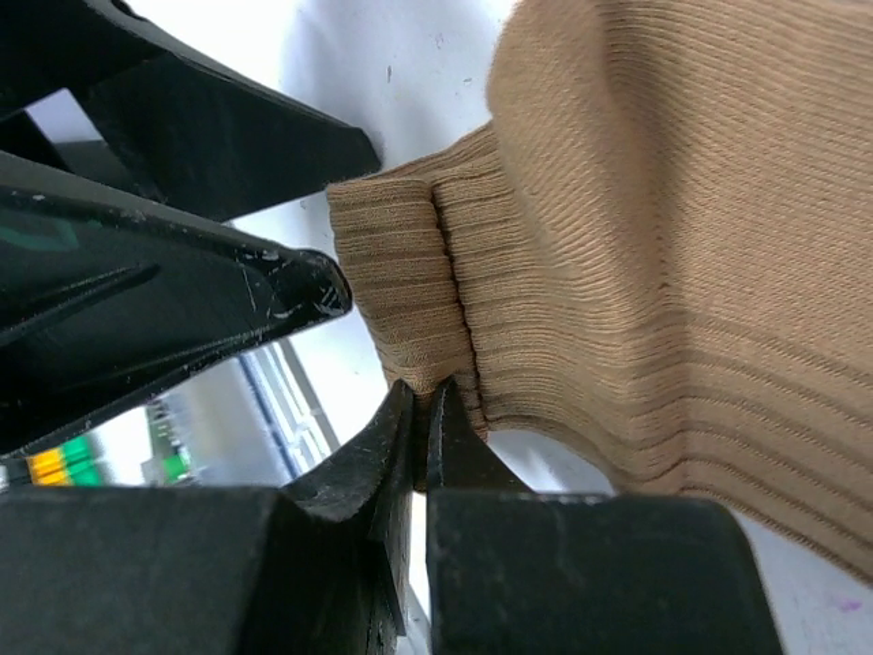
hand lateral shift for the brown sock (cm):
right: 3.5
